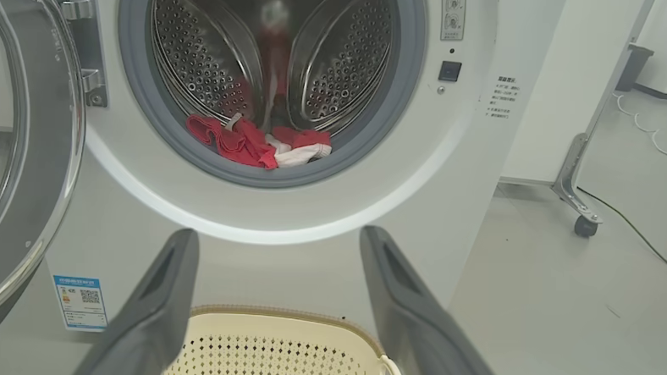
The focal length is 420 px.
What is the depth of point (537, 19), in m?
0.397
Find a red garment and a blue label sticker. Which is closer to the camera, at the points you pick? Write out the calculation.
Red garment: at (243, 146), depth ≈ 48.2 cm
Blue label sticker: at (81, 303), depth ≈ 57.4 cm
Comparison: 48.2 < 57.4
Closer to the camera: red garment
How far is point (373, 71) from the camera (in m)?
0.447
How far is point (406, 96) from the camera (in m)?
0.444
